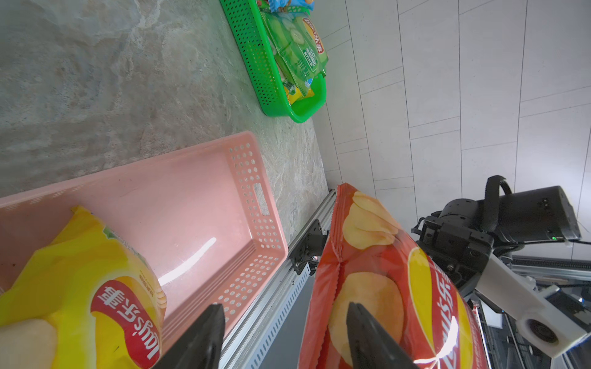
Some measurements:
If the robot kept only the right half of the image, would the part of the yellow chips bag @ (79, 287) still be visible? no
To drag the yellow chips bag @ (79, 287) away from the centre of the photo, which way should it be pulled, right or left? left
